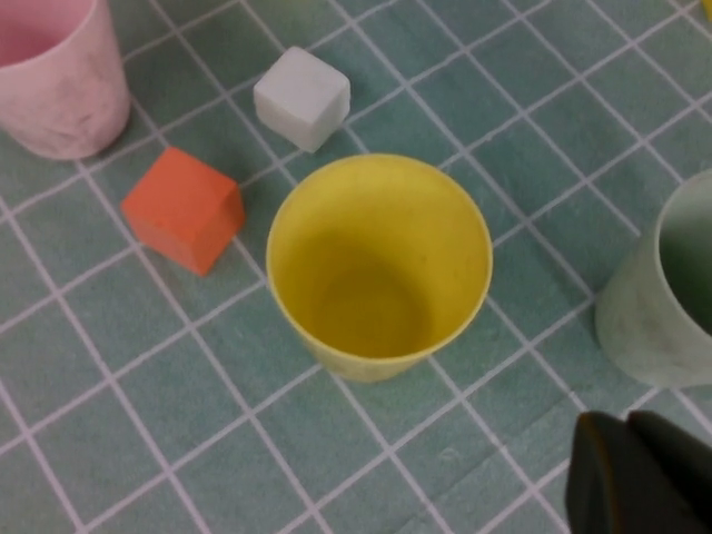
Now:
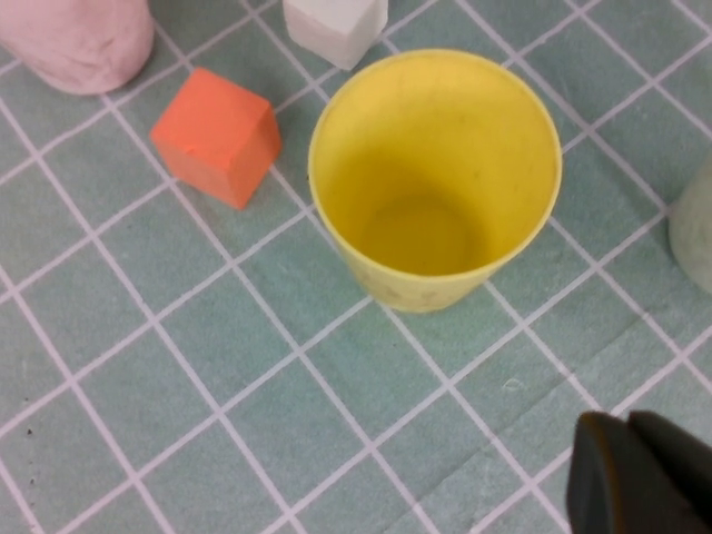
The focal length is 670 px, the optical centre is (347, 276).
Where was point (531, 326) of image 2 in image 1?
[468, 399]
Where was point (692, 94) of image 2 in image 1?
[619, 193]
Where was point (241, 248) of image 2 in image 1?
[201, 312]
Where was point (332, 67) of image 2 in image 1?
[296, 149]
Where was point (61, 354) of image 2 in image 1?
[18, 408]
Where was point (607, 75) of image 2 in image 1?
[545, 171]
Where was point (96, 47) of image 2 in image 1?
[74, 121]
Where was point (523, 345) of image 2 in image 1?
[460, 416]
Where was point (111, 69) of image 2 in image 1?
[87, 139]
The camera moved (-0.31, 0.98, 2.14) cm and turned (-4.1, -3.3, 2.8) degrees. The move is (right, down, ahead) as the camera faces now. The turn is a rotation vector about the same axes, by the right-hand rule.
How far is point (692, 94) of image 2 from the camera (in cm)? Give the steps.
In image 1: (619, 193)
Lens distortion: small
Corrected for the turn = (619, 193) rotated by (4.1, 3.3, -2.8) degrees = (663, 126)
Shift in y = 126 - 94 = 32 px
Pixels from centre = 126 - 276 = -150 px
Depth = (focal length * move down - pixels from centre * move ahead) / shift = (670 * 0.98 - (-150) * 2.14) / 32 = (656.6 - (-321)) / 32 = 977.6 / 32 = 30.6 cm
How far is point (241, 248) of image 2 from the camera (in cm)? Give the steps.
In image 1: (201, 312)
Lens distortion: small
Corrected for the turn = (201, 312) rotated by (4.1, 3.3, -2.8) degrees = (242, 270)
Shift in y = 270 - 248 = 22 px
Pixels from centre = 270 - 276 = -6 px
Depth = (focal length * move down - pixels from centre * move ahead) / shift = (670 * 0.98 - (-6) * 2.14) / 22 = (656.6 - (-12.84)) / 22 = 669.44 / 22 = 30.4 cm
